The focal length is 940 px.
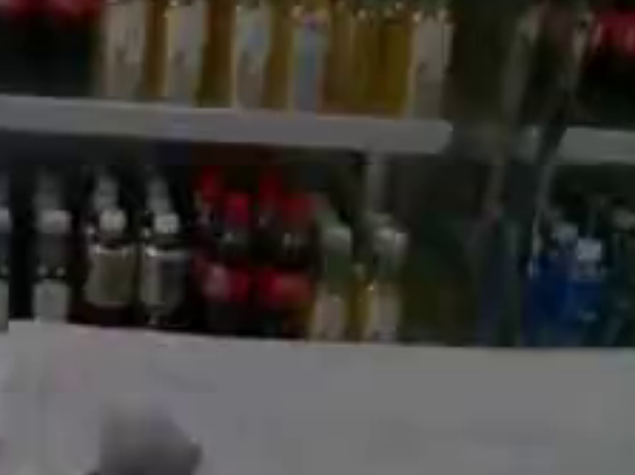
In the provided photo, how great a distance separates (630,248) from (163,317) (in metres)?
0.609

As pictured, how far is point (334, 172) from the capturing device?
141.5 centimetres

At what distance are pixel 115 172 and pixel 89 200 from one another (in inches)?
4.10

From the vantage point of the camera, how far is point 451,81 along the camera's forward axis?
1218 millimetres

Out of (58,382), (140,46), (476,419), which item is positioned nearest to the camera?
(58,382)

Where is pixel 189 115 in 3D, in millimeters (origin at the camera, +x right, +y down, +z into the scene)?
(-153, -143, 1102)

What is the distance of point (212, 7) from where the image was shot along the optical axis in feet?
3.691

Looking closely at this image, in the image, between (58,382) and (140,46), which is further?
(140,46)

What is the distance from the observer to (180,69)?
43.62 inches

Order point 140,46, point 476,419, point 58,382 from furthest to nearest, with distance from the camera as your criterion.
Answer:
1. point 140,46
2. point 476,419
3. point 58,382

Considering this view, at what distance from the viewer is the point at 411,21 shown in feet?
3.832

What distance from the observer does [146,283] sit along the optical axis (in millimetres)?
1174

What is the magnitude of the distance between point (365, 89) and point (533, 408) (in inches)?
32.68

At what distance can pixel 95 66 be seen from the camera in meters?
1.095

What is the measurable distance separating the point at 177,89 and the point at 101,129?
0.339 ft

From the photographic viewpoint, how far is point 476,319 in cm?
121.8

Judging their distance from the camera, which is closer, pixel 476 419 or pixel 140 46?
pixel 476 419

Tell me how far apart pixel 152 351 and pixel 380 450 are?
0.331 feet

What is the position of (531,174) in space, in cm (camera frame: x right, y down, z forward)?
(23.0, -6.9, 114.5)

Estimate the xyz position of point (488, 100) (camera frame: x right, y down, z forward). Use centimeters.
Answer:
(18.5, -15.5, 115.9)

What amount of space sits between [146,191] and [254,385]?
35.99 inches

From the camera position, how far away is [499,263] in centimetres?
118.8
